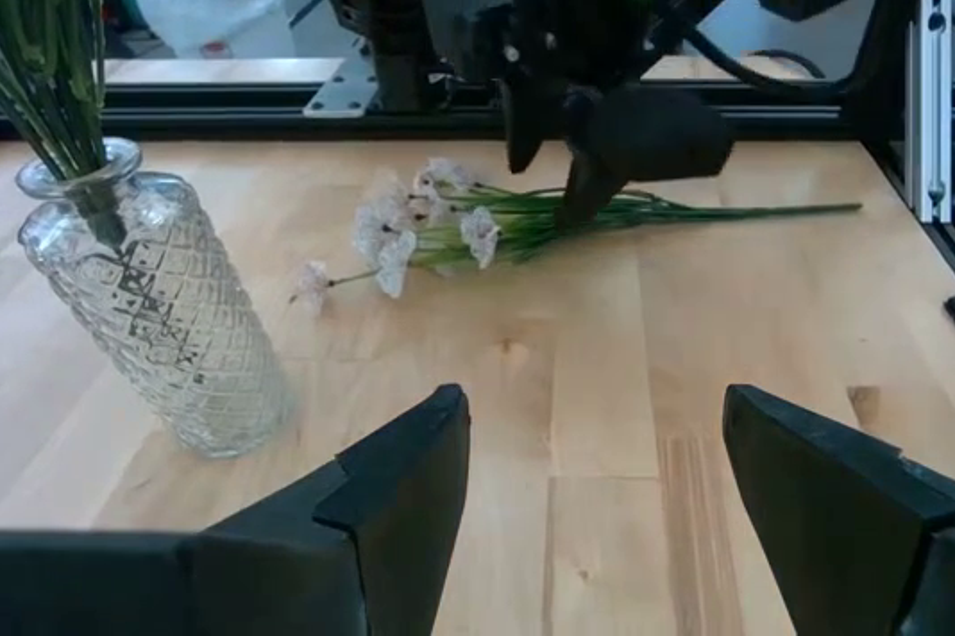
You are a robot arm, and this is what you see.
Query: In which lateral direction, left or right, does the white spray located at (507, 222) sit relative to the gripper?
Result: left
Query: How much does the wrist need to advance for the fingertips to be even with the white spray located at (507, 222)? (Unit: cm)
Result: 24.8 cm
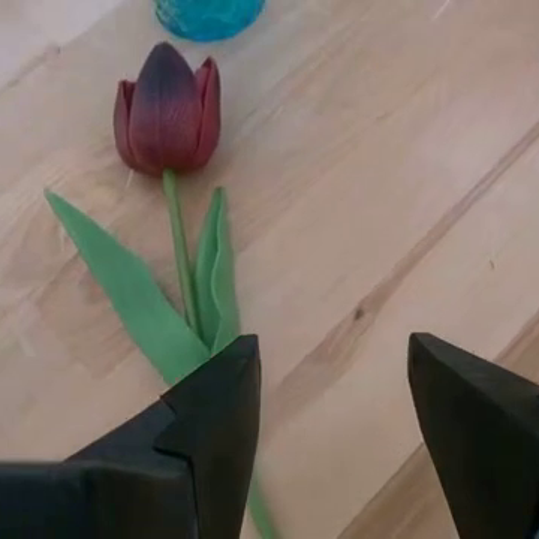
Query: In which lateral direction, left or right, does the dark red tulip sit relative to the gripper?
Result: left
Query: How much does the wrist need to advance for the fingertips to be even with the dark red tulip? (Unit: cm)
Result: 8.6 cm
